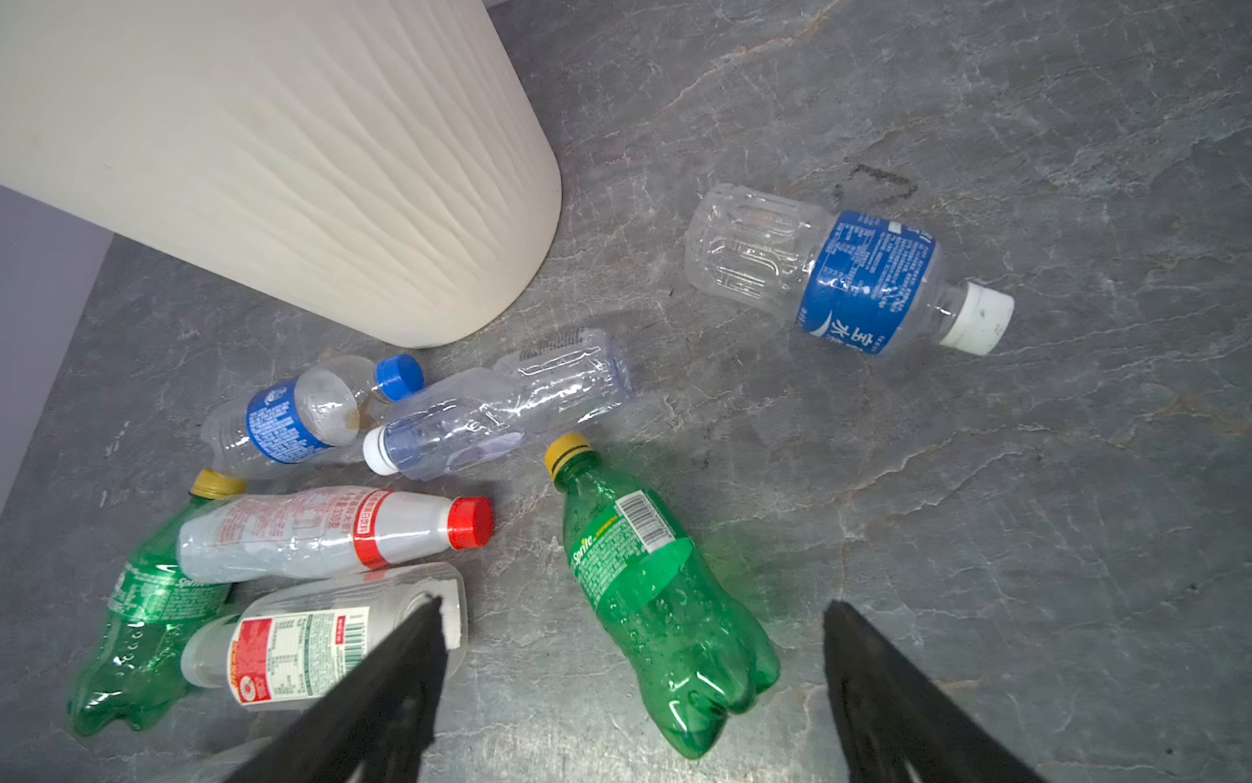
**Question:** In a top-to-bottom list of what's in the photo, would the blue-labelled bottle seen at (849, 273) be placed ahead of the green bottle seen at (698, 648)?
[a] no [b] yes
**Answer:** b

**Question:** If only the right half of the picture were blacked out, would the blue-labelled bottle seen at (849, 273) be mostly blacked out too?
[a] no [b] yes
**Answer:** b

